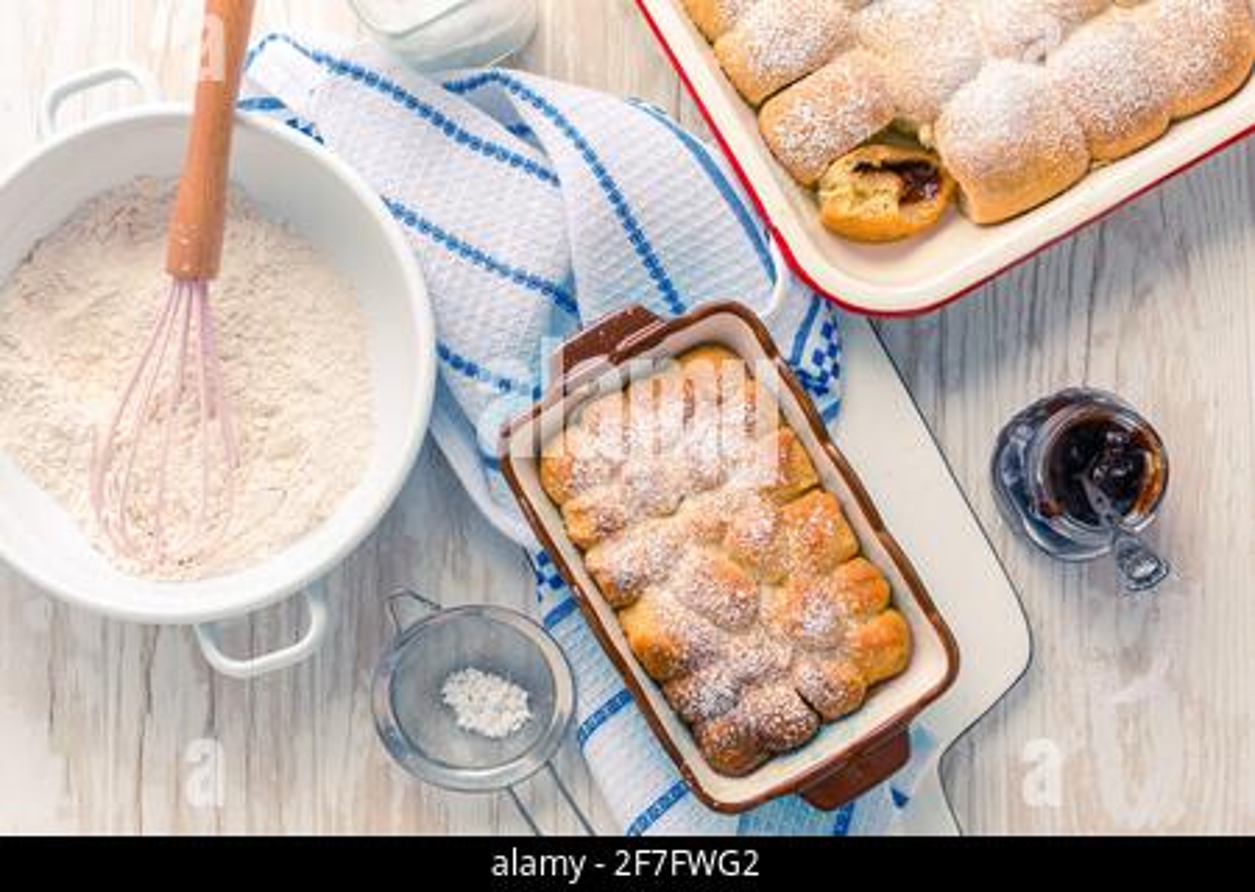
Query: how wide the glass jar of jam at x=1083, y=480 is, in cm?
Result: 7.9 cm
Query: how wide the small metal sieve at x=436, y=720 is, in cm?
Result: 9.2 cm
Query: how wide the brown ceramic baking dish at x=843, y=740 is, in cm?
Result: 13.7 cm
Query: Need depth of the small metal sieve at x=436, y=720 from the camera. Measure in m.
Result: 1.111 m
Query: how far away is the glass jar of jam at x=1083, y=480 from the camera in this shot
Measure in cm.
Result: 108.3 cm
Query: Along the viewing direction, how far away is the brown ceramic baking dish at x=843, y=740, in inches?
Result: 41.5 in
